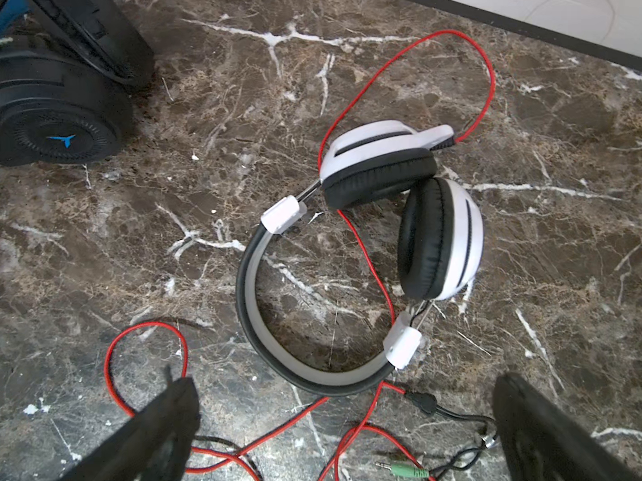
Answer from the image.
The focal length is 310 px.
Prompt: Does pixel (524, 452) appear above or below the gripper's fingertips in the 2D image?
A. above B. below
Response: B

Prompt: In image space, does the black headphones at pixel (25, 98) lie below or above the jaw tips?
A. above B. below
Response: A

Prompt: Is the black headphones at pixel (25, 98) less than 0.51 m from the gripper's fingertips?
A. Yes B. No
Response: A

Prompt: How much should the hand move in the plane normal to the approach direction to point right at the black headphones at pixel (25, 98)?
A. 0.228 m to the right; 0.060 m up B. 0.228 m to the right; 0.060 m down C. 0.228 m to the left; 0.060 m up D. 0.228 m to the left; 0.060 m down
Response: C

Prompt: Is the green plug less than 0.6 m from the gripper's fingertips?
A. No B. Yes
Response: B

